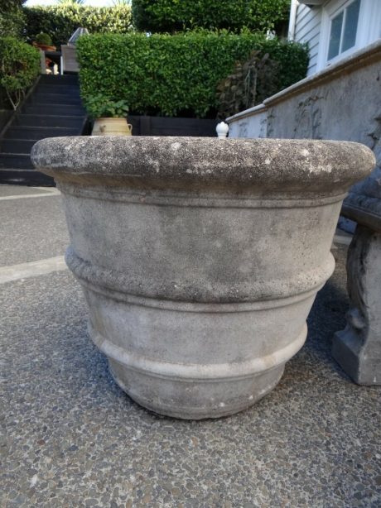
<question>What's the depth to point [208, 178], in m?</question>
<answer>1.21</answer>
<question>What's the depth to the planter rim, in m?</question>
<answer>1.19</answer>
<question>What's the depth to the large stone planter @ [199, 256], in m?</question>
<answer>1.34</answer>
